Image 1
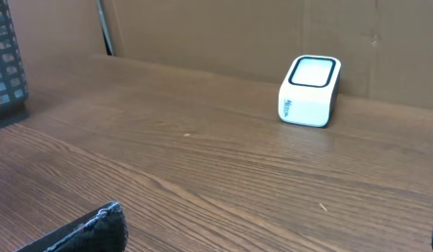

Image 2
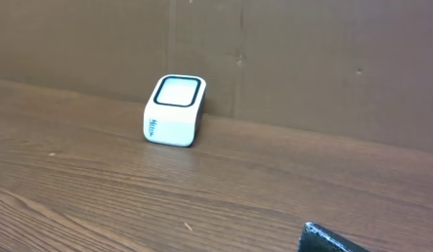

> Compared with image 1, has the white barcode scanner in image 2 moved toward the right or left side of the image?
Left
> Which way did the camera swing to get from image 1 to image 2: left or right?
Right
